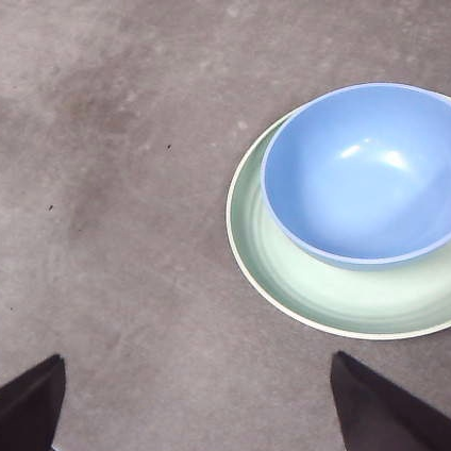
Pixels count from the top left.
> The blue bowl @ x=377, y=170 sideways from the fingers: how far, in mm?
Approximately 137 millimeters right.
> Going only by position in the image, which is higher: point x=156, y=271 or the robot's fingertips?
Point x=156, y=271 is higher in the image.
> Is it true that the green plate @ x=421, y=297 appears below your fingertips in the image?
No.
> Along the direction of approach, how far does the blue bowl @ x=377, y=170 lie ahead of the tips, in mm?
Roughly 263 millimeters.
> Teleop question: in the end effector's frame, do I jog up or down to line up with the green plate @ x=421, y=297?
Shift down.
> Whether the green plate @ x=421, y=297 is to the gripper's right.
Yes
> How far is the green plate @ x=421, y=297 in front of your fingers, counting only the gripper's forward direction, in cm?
Close to 17.9 centimeters.
